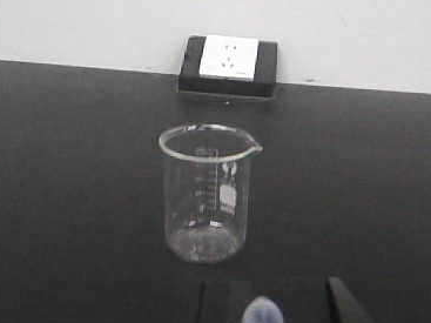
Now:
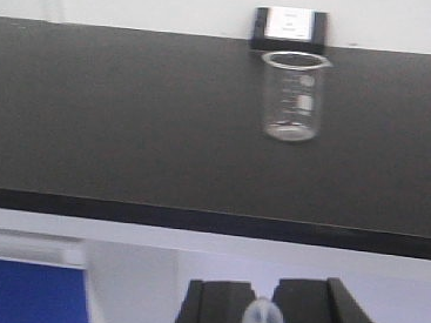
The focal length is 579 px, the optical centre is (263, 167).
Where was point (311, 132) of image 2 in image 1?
[236, 240]
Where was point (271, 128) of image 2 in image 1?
[177, 236]
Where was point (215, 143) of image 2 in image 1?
[88, 267]
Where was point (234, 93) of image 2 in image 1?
[142, 164]
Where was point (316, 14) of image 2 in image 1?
[262, 45]
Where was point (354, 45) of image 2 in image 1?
[310, 81]
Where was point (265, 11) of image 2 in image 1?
[200, 41]
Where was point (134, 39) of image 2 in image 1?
[32, 78]
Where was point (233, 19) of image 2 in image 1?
[163, 48]
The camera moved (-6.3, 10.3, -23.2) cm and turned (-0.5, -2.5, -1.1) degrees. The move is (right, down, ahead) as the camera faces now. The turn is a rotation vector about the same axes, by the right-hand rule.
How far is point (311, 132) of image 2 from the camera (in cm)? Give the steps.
Same point in image 1: (236, 240)
Lens distortion: small
Corrected for the turn = (236, 240) rotated by (0.5, 2.5, 1.1) degrees = (260, 235)
Shift in y = 235 - 132 = 103 px
Pixels from centre = 235 - 167 = 68 px
Depth = (focal length * move down - pixels from centre * move ahead) / shift = (579 * 10.3 - 68 * (-23.2)) / 103 = (5963.7 - (-1577.6)) / 103 = 7541.3 / 103 = 73.2 cm
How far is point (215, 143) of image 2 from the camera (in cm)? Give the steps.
Same point in image 1: (88, 267)
Lens distortion: small
Corrected for the turn = (88, 267) rotated by (0.5, 2.5, 1.1) degrees = (114, 258)
Shift in y = 258 - 143 = 115 px
Pixels from centre = 258 - 167 = 91 px
Depth = (focal length * move down - pixels from centre * move ahead) / shift = (579 * 10.3 - 91 * (-23.2)) / 115 = (5963.7 - (-2111.2)) / 115 = 8074.9 / 115 = 70.2 cm
